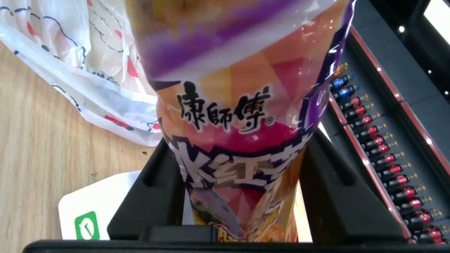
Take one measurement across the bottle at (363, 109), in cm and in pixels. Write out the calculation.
True size ~ 21.0 cm
Edge pixels: (346, 118), (373, 105)
Size in pixels = sqrt((373 - 346)**2 + (118 - 105)**2) = 30 px
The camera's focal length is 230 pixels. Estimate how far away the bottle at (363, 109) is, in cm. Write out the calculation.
Distance = focal length * true size / size in pixels = 230 * 21.0 / 30 = 161.0 cm
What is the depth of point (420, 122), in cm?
148.5
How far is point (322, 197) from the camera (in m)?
0.081
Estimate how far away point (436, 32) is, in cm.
176.3
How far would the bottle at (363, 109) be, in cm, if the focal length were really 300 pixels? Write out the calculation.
Distance = focal length * true size / size in pixels = 300 * 21.0 / 30 = 210.0 cm
